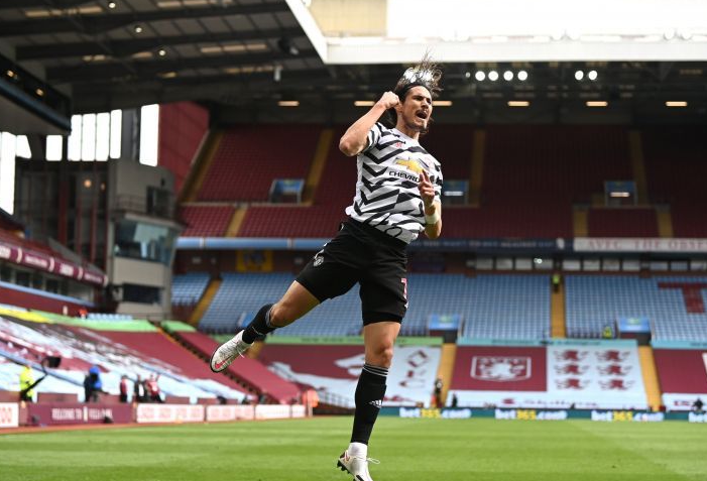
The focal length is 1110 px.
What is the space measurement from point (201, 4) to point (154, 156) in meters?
16.2

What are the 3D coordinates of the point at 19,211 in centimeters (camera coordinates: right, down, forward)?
(-1513, -132, 5037)

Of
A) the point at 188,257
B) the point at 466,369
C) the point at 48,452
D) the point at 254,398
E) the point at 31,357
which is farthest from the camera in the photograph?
the point at 188,257

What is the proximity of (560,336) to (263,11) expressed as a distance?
2259cm

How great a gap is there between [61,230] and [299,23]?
16846 mm

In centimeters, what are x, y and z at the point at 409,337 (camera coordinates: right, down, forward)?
(274, 470, 5376)

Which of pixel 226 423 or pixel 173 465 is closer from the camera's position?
pixel 173 465

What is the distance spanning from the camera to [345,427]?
3016 cm

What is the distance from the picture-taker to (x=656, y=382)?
49.0 meters

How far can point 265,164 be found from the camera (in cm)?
6254

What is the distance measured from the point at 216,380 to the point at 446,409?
9576mm

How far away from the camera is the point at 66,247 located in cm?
5053

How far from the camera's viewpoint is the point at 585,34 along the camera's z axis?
149 feet

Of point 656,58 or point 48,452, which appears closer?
point 48,452

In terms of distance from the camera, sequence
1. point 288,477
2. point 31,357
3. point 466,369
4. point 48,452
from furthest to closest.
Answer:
point 466,369 → point 31,357 → point 48,452 → point 288,477

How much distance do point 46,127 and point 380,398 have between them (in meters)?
44.0

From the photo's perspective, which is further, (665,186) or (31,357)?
(665,186)

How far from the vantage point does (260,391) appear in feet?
153

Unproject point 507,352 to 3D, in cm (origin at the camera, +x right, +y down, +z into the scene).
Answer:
(723, 525, 5184)

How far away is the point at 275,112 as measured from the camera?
65.2 metres

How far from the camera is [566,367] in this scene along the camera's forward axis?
50316 millimetres

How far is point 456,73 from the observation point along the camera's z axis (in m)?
50.6

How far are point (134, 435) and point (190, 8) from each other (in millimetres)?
22955
